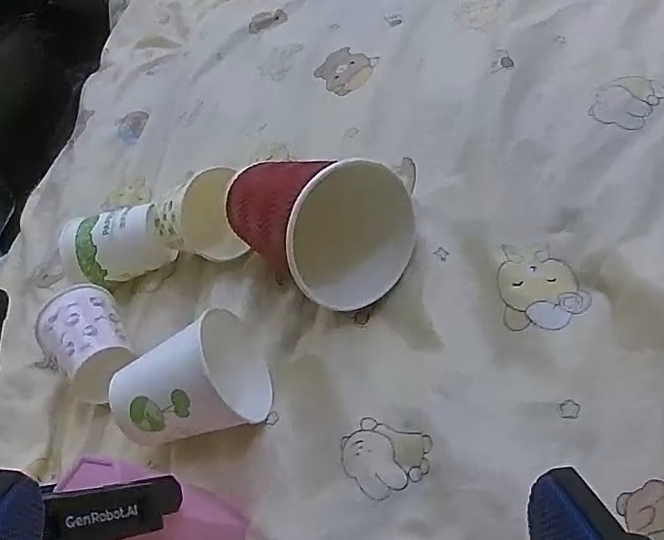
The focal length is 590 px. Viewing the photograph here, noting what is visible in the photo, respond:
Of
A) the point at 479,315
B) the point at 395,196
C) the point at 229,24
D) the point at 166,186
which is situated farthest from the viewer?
the point at 229,24

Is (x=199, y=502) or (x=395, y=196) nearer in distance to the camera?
(x=199, y=502)

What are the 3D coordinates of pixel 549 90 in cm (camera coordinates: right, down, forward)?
(14.6, -12.1, 36.6)

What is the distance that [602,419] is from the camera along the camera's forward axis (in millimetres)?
246

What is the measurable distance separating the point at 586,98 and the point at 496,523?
26.3 centimetres

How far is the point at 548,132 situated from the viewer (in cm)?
34.9

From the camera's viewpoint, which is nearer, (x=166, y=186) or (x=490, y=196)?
(x=490, y=196)

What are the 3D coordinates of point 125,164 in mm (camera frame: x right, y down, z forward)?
(-215, -114, 591)

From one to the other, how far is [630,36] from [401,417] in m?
0.305

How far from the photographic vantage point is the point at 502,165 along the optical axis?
354 mm

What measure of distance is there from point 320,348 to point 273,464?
0.247ft

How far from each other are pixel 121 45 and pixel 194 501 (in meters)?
0.815

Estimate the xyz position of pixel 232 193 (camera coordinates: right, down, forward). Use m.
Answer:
(-0.069, -0.053, 0.408)

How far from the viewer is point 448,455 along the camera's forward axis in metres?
0.273

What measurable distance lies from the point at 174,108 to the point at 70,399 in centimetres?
34.6

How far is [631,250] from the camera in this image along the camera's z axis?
0.922ft

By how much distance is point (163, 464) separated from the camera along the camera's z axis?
0.358 meters

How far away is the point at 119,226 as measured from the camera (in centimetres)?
45.1

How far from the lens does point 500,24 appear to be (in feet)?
1.401

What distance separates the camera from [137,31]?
0.867 m

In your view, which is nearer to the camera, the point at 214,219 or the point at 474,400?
the point at 474,400

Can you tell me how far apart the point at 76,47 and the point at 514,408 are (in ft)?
3.685

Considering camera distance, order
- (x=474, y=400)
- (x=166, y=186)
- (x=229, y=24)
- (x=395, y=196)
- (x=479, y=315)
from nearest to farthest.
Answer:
1. (x=474, y=400)
2. (x=479, y=315)
3. (x=395, y=196)
4. (x=166, y=186)
5. (x=229, y=24)
